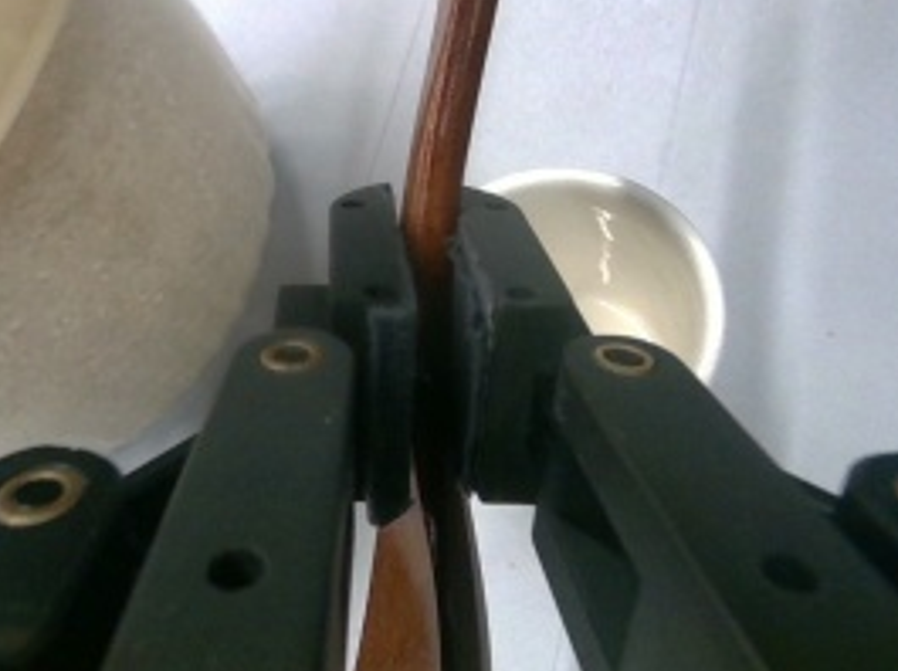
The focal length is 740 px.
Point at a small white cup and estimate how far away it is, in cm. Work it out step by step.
Position in the image: (628, 252)
Edge pixels: (559, 171), (711, 370)
Size in the image = √((711 − 559)² + (370 − 171)²) = 250 px
Real size ≈ 4.9 cm
Depth = focal length × real size / size in the image = 740 × 4.9 / 250 = 14.5 cm
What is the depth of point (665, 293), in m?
0.149
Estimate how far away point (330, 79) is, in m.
0.270
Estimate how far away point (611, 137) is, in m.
0.223
